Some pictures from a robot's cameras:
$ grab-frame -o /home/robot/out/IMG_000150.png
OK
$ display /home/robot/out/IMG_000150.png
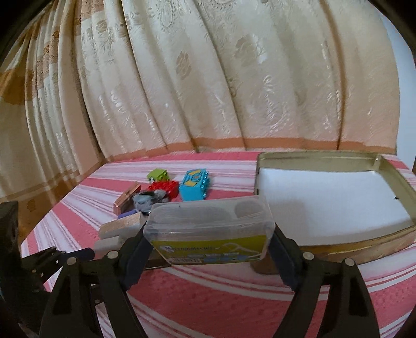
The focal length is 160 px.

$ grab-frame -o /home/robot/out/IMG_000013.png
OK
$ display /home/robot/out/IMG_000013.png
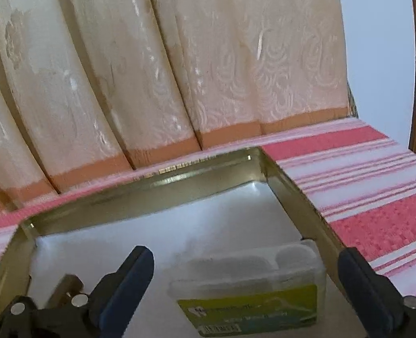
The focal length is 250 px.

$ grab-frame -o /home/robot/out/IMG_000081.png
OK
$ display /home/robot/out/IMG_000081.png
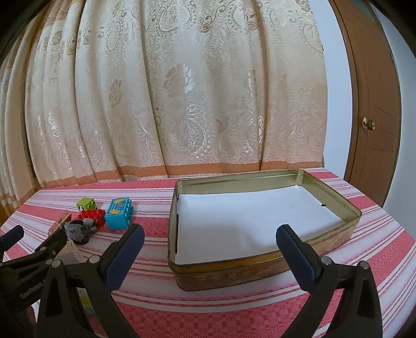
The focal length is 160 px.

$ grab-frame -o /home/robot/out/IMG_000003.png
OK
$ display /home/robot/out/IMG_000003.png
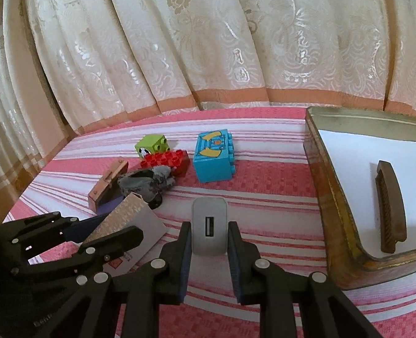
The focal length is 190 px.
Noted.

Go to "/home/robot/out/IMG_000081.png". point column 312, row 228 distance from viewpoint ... 21.6 cm
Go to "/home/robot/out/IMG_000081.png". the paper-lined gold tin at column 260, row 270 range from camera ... 14.5 cm
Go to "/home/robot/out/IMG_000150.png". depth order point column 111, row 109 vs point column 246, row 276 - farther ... point column 111, row 109
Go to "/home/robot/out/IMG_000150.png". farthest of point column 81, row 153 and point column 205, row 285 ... point column 81, row 153
